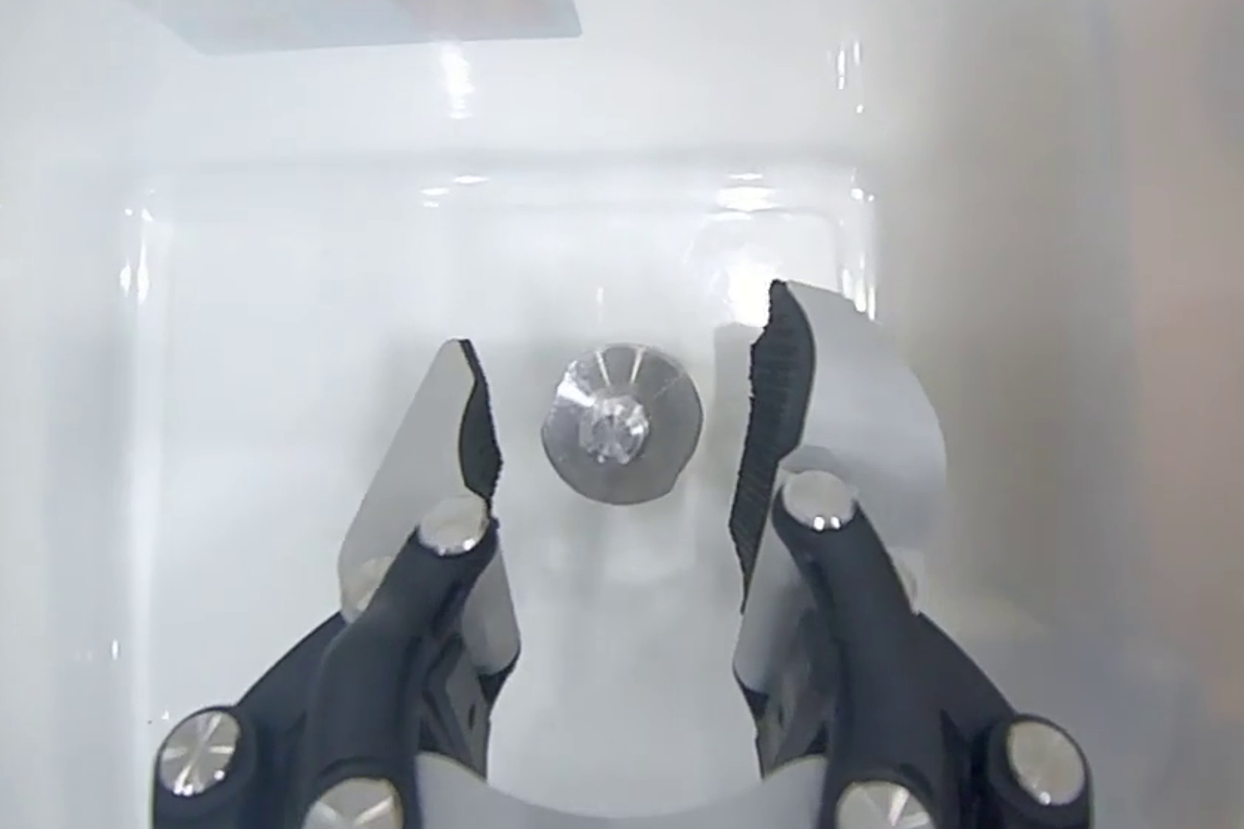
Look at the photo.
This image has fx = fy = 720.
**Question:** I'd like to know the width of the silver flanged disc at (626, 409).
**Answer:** It measures about 2.3 centimetres.

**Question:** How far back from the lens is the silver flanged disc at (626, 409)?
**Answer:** 10.6 centimetres, roughly.

